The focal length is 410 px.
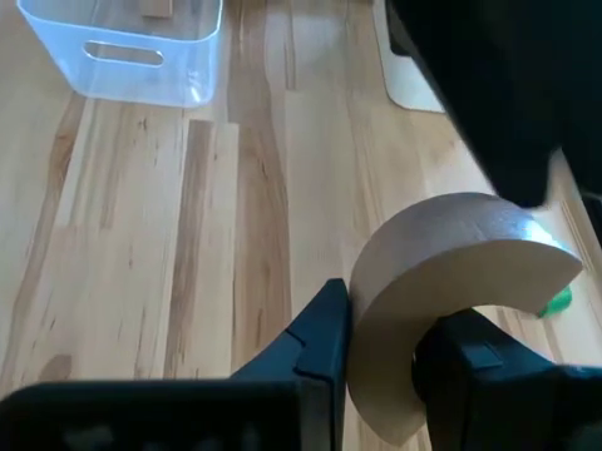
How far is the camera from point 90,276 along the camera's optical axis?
12.11 inches

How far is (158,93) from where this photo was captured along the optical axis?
372 mm

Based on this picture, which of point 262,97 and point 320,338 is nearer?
point 320,338

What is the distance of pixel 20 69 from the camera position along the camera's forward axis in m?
0.381

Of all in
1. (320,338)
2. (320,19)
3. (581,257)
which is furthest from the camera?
(320,19)

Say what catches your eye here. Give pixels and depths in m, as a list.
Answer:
- plain light-wood arch block (469, 251): 0.073 m

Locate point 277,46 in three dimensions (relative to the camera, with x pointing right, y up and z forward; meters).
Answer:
(-0.024, 0.194, 0.446)

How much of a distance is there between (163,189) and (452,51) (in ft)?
0.936

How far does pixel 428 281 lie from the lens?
0.248ft

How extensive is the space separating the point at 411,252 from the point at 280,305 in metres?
0.248

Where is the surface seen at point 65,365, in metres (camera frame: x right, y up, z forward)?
(-0.153, -0.092, 0.279)

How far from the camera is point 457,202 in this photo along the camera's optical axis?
0.088m

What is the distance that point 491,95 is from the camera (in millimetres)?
105

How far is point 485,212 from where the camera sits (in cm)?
8.2

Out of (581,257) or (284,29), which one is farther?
(284,29)

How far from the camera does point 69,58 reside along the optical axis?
336 mm

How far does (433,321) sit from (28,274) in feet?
1.020
